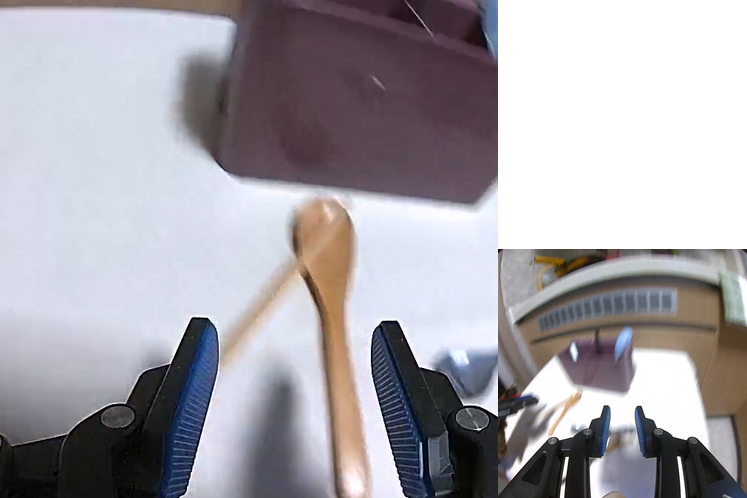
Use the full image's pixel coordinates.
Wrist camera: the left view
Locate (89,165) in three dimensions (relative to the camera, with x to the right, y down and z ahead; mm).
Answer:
(-81, -41, 217)

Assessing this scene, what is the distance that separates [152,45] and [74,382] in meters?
0.24

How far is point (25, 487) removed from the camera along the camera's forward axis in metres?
0.07

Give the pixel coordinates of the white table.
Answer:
[10,170]

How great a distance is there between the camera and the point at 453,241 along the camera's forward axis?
0.799 ft

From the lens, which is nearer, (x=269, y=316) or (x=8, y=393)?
(x=8, y=393)

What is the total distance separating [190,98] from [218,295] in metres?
0.14

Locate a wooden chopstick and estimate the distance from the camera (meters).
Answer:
(260,303), 0.192 meters

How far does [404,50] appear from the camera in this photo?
172mm

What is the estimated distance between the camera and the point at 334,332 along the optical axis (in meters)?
0.19

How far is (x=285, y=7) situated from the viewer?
0.16m

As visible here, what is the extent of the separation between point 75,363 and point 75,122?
13.7cm

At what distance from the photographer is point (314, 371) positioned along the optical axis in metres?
0.18

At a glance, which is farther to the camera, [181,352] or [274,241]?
[274,241]

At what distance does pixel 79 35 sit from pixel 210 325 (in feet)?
0.87

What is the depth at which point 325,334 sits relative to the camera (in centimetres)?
18.8

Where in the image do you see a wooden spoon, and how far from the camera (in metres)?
(332, 325), 0.189 metres

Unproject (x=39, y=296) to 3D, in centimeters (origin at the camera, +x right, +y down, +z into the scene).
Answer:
(-8.5, 2.0, 17.0)

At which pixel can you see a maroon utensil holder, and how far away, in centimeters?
(386,97), 19.4 centimeters

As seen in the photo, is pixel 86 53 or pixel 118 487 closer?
pixel 118 487

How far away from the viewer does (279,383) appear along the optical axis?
0.564 feet
